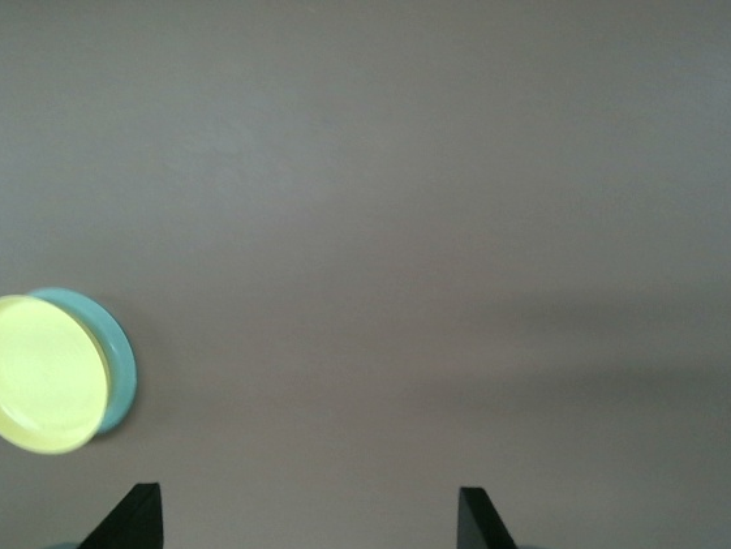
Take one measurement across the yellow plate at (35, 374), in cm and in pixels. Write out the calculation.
True size ≈ 18.1 cm
Edges: (34, 297), (34, 450)
Apparent size = 450 - 297 = 153 px
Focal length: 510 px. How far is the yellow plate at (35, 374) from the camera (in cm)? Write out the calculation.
Depth = focal length × true size / apparent size = 510 × 18.1 / 153 = 60.3 cm
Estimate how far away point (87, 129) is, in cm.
54.0
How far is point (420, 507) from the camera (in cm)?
56.6
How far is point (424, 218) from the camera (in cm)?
50.0
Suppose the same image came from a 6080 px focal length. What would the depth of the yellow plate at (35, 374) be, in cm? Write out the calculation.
Depth = focal length × true size / apparent size = 6080 × 18.1 / 153 = 719.3 cm
